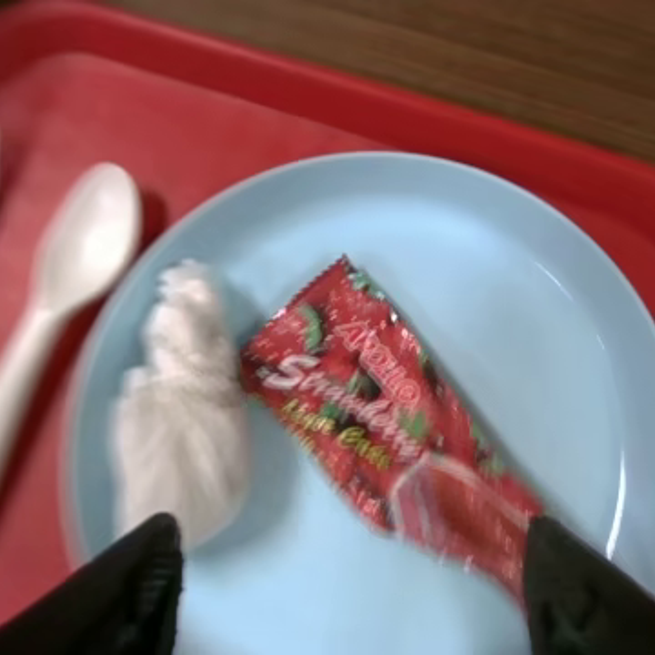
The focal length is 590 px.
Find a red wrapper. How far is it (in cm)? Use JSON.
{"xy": [375, 428], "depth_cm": 18.4}
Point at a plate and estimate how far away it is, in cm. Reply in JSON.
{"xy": [557, 328], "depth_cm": 18.8}
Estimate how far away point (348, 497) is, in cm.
18.4
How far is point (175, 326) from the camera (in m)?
0.179
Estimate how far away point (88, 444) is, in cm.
18.4
